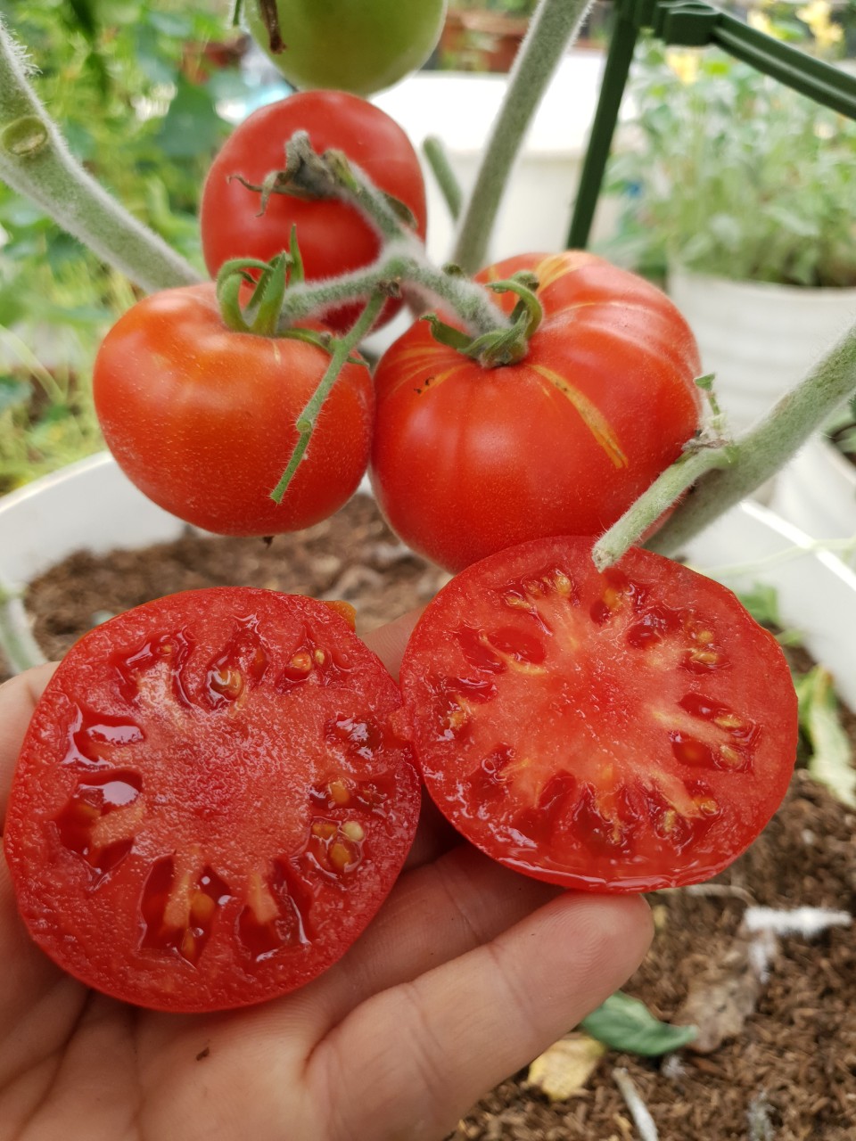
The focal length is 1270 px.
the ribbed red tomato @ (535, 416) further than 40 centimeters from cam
no
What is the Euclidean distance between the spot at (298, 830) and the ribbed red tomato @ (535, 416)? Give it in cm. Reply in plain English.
The spot at (298, 830) and the ribbed red tomato @ (535, 416) sit about 9.2 centimeters from each other.
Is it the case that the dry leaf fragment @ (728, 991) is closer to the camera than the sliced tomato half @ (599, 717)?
no
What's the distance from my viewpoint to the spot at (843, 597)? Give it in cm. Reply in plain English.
The spot at (843, 597) sits 34.0 centimeters from the camera.
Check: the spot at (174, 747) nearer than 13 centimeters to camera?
no
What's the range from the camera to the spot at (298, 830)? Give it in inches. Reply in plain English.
From the viewpoint of this photo, the spot at (298, 830) is 9.6 inches away.
